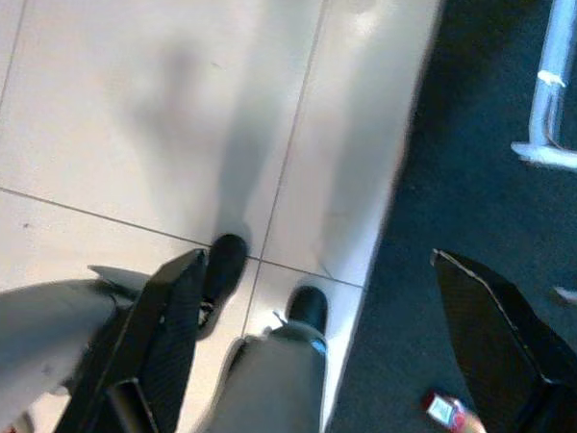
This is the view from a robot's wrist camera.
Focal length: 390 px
Input: which one closer to camera, the spot at (x=356, y=110) or the spot at (x=81, y=330)?
Output: The spot at (x=81, y=330).
Input: Find which of the spot at (x=572, y=158) and the spot at (x=165, y=422) lies farther from the camera.
Output: The spot at (x=572, y=158).
Input: depth of the spot at (x=401, y=420)
I need it in inches.
Output: Approx. 23.1 inches.
Input: Report the depth value at the spot at (x=291, y=243). I need it in inches.
Output: Approx. 24.4 inches.
Input: Taking 30 inches as the threshold, is the spot at (x=261, y=37) beyond it from the camera? Reply YES or NO.
Output: NO.
